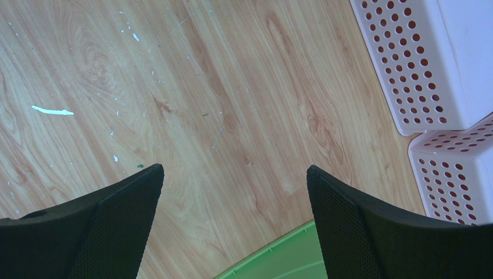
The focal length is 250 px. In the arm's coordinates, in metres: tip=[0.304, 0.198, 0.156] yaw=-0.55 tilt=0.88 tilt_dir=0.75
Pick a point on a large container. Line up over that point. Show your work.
Large container: at (428, 36)
Spot straight below the gripper: (201, 151)
Error right in the picture ≈ 0.228 m
Error up in the picture ≈ 0.125 m
Picture right, in the arm's axes = (cos(yaw), sin(yaw)) = (cos(-0.55), sin(-0.55)) = (0.853, -0.523)
Picture up, in the arm's axes = (-sin(yaw), cos(yaw)) = (0.523, 0.853)
Move = error right × picture right + error up × picture up = 0.228 × (0.853, -0.523) + 0.125 × (0.523, 0.853) = (0.260, -0.013) m
Target = tip + move = (0.304, 0.198) + (0.260, -0.013) = (0.564, 0.185) m
Distance to move = √(0.260² + (-0.013)²) = 0.260 m
Already lined up (within 0.02 m)? 0.260 ≥ 0.02, so no
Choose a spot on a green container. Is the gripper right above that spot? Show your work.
Green container: at (288, 260)
Spot straight below the gripper: (201, 151)
Error right in the picture ≈ 0.110 m
Error up in the picture ≈ -0.140 m
Picture right, in the arm's axes = (cos(yaw), sin(yaw)) = (cos(-0.55), sin(-0.55)) = (0.853, -0.523)
Picture up, in the arm's axes = (-sin(yaw), cos(yaw)) = (0.523, 0.853)
Move = error right × picture right + error up × picture up = 0.110 × (0.853, -0.523) + (-0.140) × (0.523, 0.853) = (0.021, -0.177) m
Target = tip + move = (0.304, 0.198) + (0.021, -0.177) = (0.325, 0.021) m
Distance to move = √(0.021² + (-0.177)²) = 0.178 m
Lined up (within 0.02 m)? 0.178 ≥ 0.02, so no
